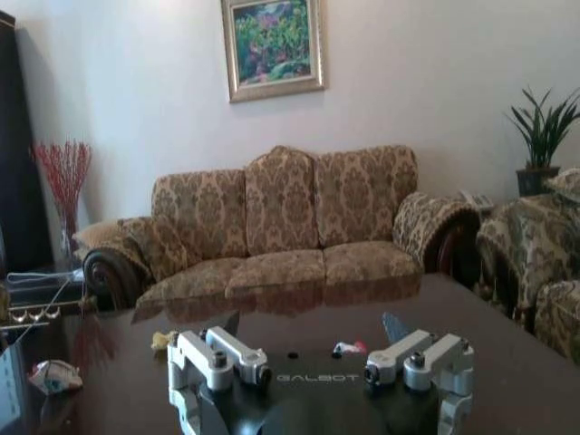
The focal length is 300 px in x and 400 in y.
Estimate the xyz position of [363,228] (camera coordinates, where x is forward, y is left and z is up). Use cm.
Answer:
(211.8, -50.5, -3.6)

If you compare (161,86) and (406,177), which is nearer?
(406,177)

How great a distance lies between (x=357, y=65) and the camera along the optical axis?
239.2 centimetres

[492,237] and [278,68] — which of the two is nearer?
[492,237]

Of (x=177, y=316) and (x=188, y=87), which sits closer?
(x=177, y=316)

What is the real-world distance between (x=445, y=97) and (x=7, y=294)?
9.765 ft

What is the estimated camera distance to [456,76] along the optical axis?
2.351 m

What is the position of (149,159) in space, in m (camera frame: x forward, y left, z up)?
(2.549, 1.250, 0.406)

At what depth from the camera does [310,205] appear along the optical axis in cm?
220.6

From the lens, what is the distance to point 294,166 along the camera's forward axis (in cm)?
224.3

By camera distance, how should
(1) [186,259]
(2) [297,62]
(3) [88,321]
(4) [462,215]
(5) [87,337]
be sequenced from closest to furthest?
1. (5) [87,337]
2. (3) [88,321]
3. (4) [462,215]
4. (1) [186,259]
5. (2) [297,62]

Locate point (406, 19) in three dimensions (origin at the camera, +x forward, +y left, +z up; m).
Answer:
(2.337, -0.900, 1.213)

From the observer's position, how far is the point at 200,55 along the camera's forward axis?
245.2 centimetres

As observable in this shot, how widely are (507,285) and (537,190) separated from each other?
1.105 m

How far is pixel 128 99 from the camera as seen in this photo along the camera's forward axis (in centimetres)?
251.4

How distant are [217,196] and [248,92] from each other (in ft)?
2.391

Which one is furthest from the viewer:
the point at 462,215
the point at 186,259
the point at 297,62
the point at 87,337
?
the point at 297,62

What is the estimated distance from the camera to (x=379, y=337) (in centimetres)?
81.5

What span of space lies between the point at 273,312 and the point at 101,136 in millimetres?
2336

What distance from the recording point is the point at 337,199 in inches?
84.79

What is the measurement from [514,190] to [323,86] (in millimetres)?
1665

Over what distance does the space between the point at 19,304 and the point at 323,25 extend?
2.591 meters

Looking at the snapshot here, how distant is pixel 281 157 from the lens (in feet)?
7.503
